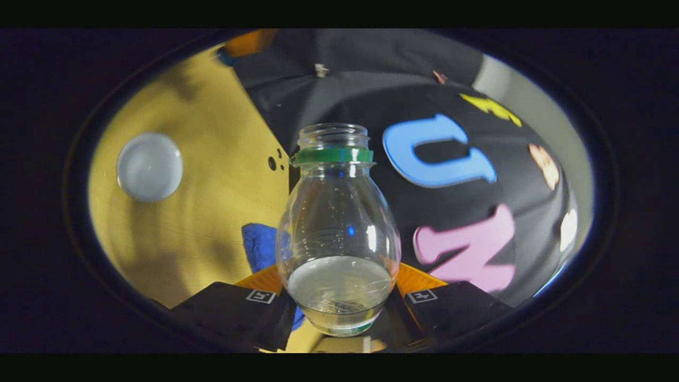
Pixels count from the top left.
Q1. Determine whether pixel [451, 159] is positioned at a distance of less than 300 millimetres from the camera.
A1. no

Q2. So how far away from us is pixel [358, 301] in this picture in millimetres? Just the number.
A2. 75

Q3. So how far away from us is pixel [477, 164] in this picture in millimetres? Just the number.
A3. 371

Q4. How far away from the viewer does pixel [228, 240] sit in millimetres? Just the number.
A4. 232

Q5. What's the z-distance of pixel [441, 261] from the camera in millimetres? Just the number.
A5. 360

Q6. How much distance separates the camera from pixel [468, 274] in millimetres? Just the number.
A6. 328

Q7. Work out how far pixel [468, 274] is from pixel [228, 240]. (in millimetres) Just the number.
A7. 590

